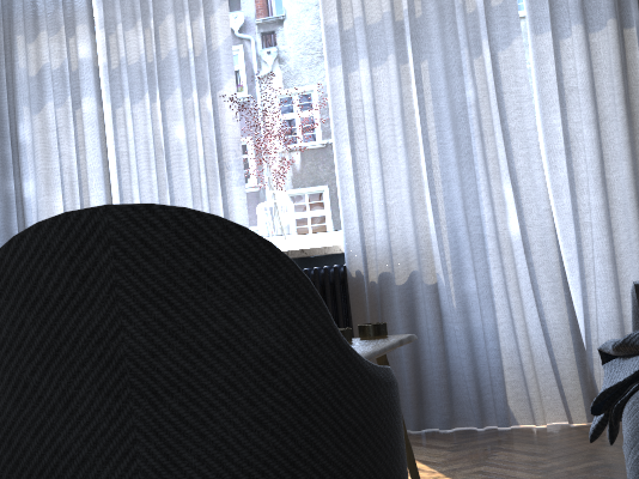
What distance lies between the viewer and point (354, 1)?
15.4 ft

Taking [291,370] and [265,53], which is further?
[265,53]

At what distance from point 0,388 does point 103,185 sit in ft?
12.6

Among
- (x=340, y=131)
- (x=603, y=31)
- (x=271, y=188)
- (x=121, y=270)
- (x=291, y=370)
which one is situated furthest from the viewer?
(x=271, y=188)

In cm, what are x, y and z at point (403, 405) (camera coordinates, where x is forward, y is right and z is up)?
(461, 36, -72)

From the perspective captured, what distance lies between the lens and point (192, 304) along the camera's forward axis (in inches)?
47.4

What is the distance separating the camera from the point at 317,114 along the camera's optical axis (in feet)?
16.8

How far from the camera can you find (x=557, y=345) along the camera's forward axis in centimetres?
437

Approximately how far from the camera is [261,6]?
5.21 metres

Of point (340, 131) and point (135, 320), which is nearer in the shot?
point (135, 320)

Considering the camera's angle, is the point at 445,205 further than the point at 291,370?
Yes

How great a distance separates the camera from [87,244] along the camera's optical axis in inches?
46.4

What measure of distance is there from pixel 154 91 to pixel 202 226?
150 inches

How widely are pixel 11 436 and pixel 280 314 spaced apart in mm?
350

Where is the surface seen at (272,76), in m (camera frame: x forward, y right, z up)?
(5.19, -0.23, 0.80)

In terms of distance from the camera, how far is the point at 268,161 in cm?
494

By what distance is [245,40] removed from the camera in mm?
5227

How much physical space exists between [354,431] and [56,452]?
37cm

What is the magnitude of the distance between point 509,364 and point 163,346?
342 centimetres

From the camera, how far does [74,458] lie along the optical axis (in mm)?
1219

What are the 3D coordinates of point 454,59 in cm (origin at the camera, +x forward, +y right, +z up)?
(451, 57, 76)

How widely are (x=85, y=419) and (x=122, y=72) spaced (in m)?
3.95

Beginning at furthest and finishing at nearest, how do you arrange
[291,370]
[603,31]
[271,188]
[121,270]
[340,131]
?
[271,188] → [340,131] → [603,31] → [291,370] → [121,270]
